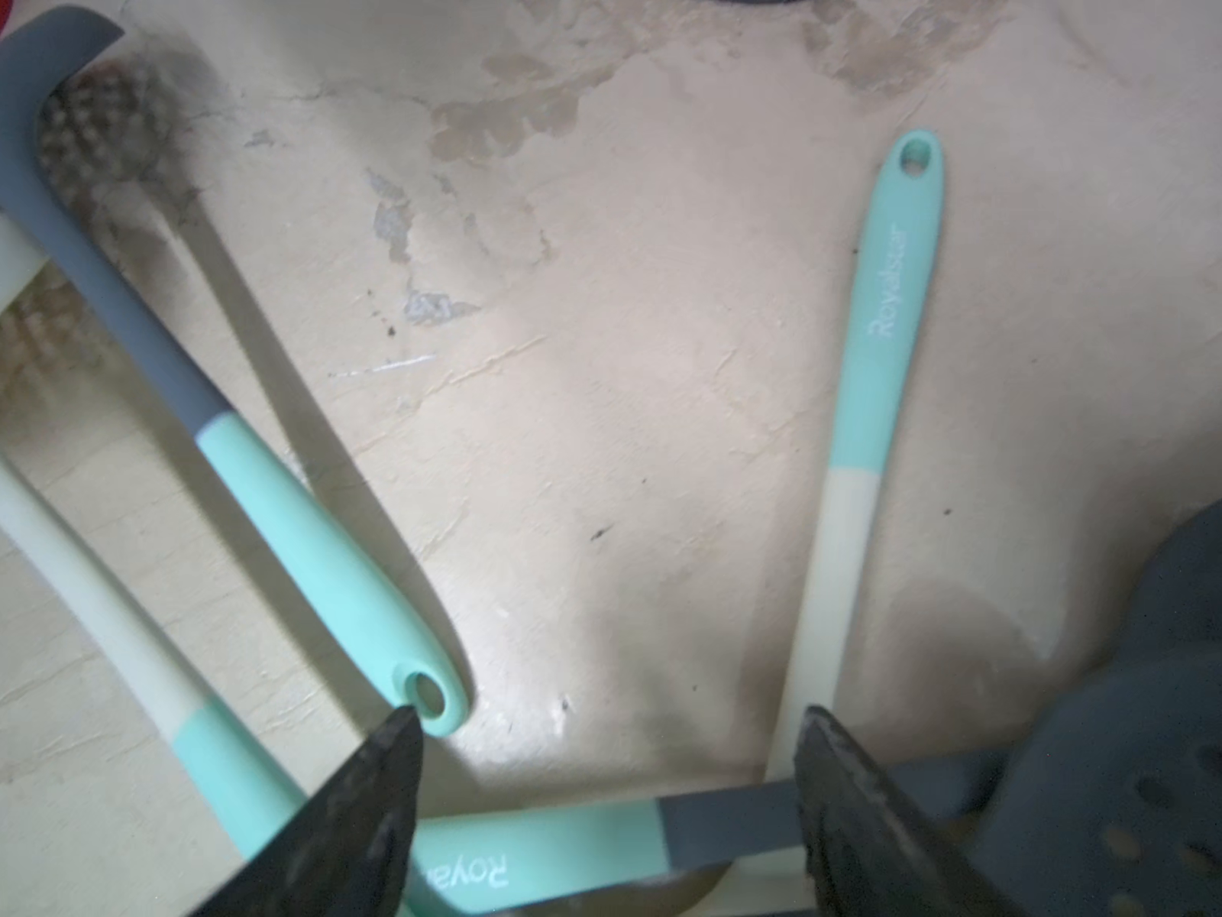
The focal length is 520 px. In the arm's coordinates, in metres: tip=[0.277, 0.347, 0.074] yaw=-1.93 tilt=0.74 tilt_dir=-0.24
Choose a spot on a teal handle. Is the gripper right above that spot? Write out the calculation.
Teal handle: pixel (371, 619)
Going straight down, the gripper lands at: (635, 694)
Offset right in the picture ≈ -0.077 m
Offset up in the picture ≈ 0.019 m
Picture right, in the arm's axes = (cos(yaw), sin(yaw)) = (cos(-1.93), sin(-1.93)) = (-0.352, -0.936)
Picture up, in the arm's axes = (-sin(yaw), cos(yaw)) = (0.936, -0.352)
Move = offset right × picture right + offset up × picture up = -0.077 × (-0.352, -0.936) + 0.019 × (0.936, -0.352) = (0.045, 0.065) m
Target = tip + move = (0.277, 0.347) + (0.045, 0.065) = (0.322, 0.412) m
Distance to move = √(0.045² + 0.065²) = 0.079 m
Lined up (within 0.02 m)? 0.079 ≥ 0.02, so no
